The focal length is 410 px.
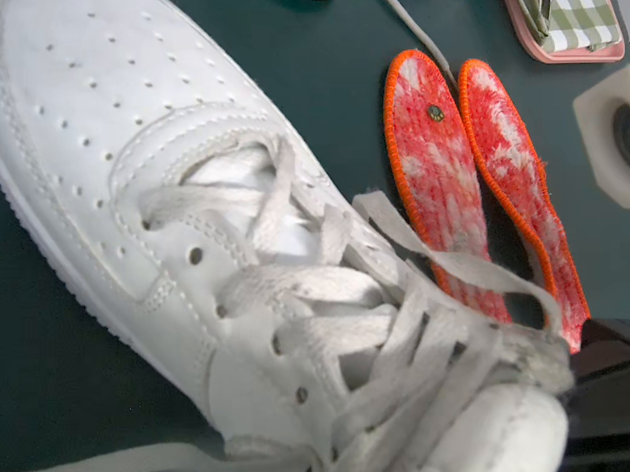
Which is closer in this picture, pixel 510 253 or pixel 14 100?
pixel 14 100

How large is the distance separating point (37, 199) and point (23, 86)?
0.031m

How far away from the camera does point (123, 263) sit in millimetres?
119

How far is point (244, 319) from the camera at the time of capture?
10.7 centimetres

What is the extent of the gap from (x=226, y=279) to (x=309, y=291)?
0.023 metres

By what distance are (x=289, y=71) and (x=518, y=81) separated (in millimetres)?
223

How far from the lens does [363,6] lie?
0.887 feet

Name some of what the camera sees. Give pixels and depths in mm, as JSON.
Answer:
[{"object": "raised tongue", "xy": [477, 459], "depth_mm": 68}]

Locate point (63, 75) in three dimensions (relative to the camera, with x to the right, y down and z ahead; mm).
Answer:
(-73, -43, 128)

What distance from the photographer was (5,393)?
13.8cm

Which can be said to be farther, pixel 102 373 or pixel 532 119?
pixel 532 119

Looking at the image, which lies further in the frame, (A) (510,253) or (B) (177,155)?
(A) (510,253)

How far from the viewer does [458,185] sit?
0.834 feet

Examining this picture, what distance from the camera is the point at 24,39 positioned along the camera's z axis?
0.428ft

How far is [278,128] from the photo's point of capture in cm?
13.5

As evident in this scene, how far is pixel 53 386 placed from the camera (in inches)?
5.69

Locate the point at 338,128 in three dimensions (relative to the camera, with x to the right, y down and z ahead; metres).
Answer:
(0.014, -0.056, 0.235)

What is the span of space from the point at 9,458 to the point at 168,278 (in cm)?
8.3
